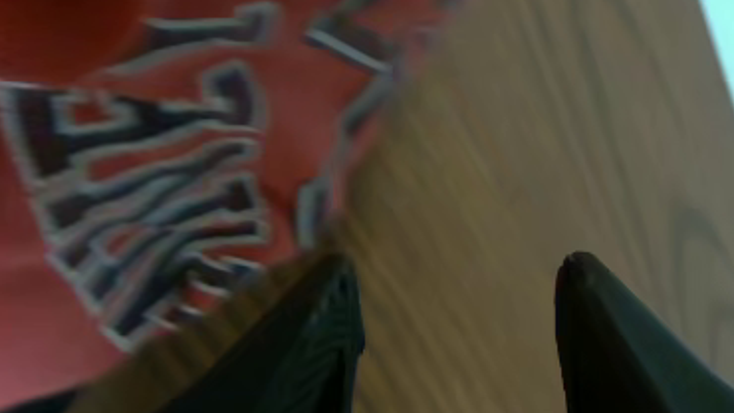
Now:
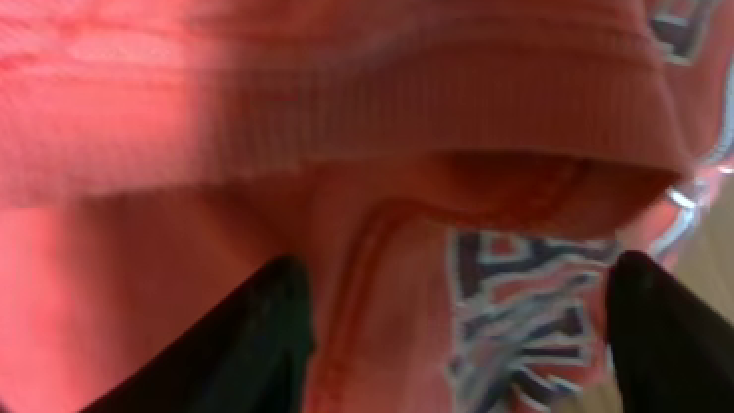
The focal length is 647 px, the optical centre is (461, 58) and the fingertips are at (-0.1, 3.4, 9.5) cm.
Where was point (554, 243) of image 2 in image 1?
[171, 106]
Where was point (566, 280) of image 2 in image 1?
[210, 151]
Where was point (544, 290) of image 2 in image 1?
[175, 163]
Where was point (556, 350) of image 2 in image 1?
[227, 229]
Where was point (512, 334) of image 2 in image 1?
[150, 216]
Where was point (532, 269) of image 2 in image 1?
[147, 138]
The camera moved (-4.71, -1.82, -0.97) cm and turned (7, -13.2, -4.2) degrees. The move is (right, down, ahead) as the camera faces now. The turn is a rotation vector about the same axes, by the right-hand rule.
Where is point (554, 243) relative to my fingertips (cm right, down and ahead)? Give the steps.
Match in image 1: (171, 106)
Lens distortion: small
With the camera's turn undone = (171, 106) rotated by (-7, 13.2, 4.2) degrees = (328, 165)
Parallax in x = 328 - 554 = -226 px
Pixels from centre = 328 - 461 = -133 px
Depth = (focal length * move right - pixels from centre * move ahead) / parallax = (647 * (-4.71) - (-133) * (-0.97)) / (-226) = (-3047.37 - 129.01) / (-226) = -3176.38 / (-226) = 14.1 cm
Right of the camera = (x - centre x) * depth / focal length = (554 - 461) * 14.1 / 647 = 2.0 cm
Down from the camera = (y - centre y) * depth / focal length = (243 - 58) * 14.1 / 647 = 4.0 cm
Offset = (right, down, depth) - fingertips = (2.0, 4.0, 14.1) - (-0.1, 3.4, 9.5) = (2.1, 0.6, 4.6) cm
Would the fingertips close on that exact spot? no
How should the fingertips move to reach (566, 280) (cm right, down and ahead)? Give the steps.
Match in image 1: (210, 151)
Lens distortion: small
With the camera's turn undone = (210, 151) rotated by (-7, 13.2, 4.2) degrees = (358, 213)
Parallax in x = 358 - 566 = -208 px
Pixels from centre = 358 - 461 = -103 px
Depth = (focal length * move right - pixels from centre * move ahead) / parallax = (647 * (-4.71) - (-103) * (-0.97)) / (-208) = (-3047.37 - 99.91) / (-208) = -3147.28 / (-208) = 15.1 cm
Right of the camera = (x - centre x) * depth / focal length = (566 - 461) * 15.1 / 647 = 2.5 cm
Down from the camera = (y - centre y) * depth / focal length = (280 - 58) * 15.1 / 647 = 5.2 cm
Offset = (right, down, depth) - fingertips = (2.5, 5.2, 15.1) - (-0.1, 3.4, 9.5) = (2.6, 1.8, 5.6) cm
Would the fingertips close on that exact spot? no
